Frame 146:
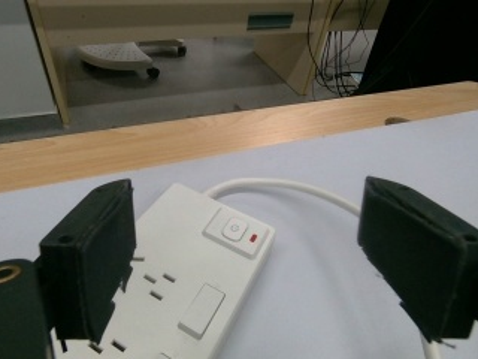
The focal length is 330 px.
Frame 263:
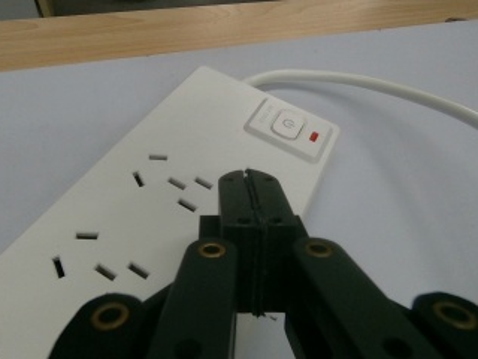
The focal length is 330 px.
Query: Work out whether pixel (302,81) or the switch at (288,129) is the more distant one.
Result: pixel (302,81)
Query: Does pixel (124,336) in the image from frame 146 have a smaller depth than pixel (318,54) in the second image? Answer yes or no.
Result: yes
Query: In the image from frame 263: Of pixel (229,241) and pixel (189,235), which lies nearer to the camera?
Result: pixel (229,241)
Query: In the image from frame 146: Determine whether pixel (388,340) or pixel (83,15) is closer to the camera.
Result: pixel (388,340)
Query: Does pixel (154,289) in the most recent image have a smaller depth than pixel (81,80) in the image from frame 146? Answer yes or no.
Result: yes
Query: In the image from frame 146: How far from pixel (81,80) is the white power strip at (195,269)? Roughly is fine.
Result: 6 feet
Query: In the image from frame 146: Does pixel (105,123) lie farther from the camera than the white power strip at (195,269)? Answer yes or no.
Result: yes
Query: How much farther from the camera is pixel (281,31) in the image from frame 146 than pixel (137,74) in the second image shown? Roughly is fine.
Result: 4 feet
